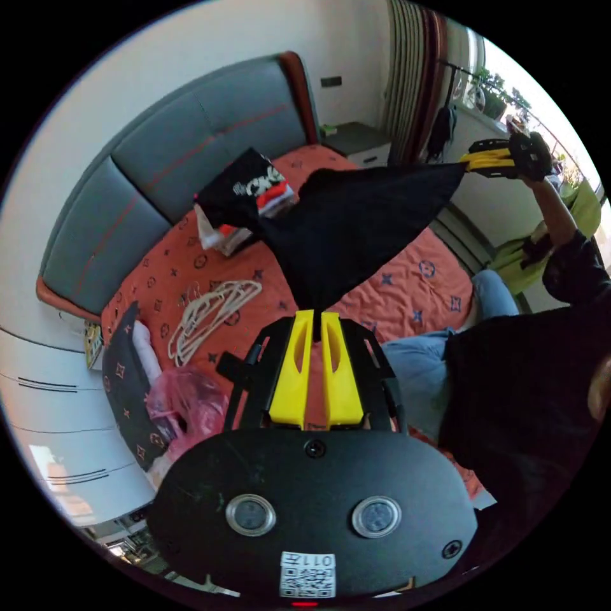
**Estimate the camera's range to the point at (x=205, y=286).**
Approximately 63.0 centimetres.

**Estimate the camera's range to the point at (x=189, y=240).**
Approximately 70.1 centimetres.

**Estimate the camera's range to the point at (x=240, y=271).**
Approximately 62.7 centimetres.

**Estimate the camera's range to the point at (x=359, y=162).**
Approximately 88.2 centimetres.

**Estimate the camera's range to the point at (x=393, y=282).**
Approximately 54.8 centimetres.

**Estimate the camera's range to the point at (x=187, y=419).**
Approximately 41.4 centimetres.

